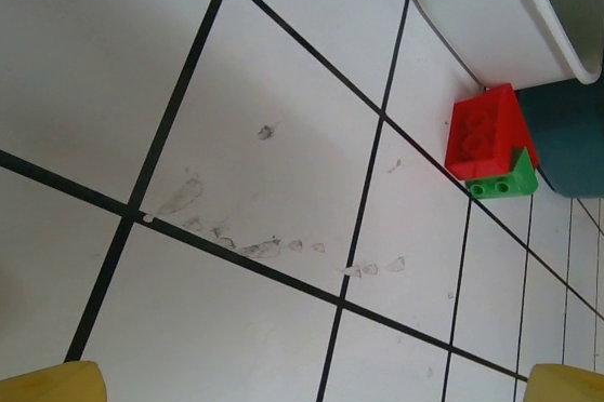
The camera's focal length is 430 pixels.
Input: To back away from the white tub at (521, 37), should the gripper move toward the left or right side of the image?
Output: left
Input: If a tool sits on the left side of the green wedge brick at (521, 182) in the camera's view and pushes it sideways, will the green wedge brick at (521, 182) move away from the gripper?
Output: yes
